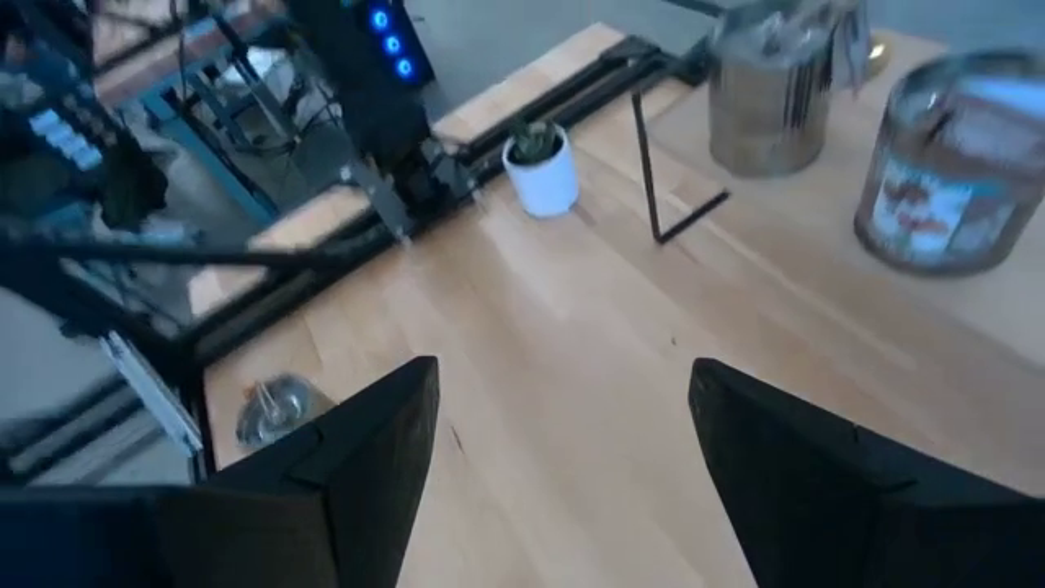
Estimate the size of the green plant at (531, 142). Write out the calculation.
True size ≈ 5.3 cm
Edge pixels: (513, 142), (560, 142)
Size in the image = 560 - 513 = 47 px
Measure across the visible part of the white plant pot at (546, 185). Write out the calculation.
True size ≈ 6.9 cm
Edge pixels: (514, 183), (573, 166)
Size in the image = √((573 - 514)² + (183 - 166)²) = 61 px
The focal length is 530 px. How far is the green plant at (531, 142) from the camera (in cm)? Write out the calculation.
Depth = focal length · true size / size in the image = 530 · 5.3 / 47 = 59.8 cm
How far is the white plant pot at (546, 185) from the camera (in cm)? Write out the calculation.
Depth = focal length · true size / size in the image = 530 · 6.9 / 61 = 60.0 cm
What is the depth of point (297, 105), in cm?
252.6
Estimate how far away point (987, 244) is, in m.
0.268
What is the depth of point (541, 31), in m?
2.643
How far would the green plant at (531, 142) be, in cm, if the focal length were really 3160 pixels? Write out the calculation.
Depth = focal length · true size / size in the image = 3160 · 5.3 / 47 = 356.3 cm
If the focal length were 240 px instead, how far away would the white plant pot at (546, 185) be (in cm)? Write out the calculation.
Depth = focal length · true size / size in the image = 240 · 6.9 / 61 = 27.1 cm
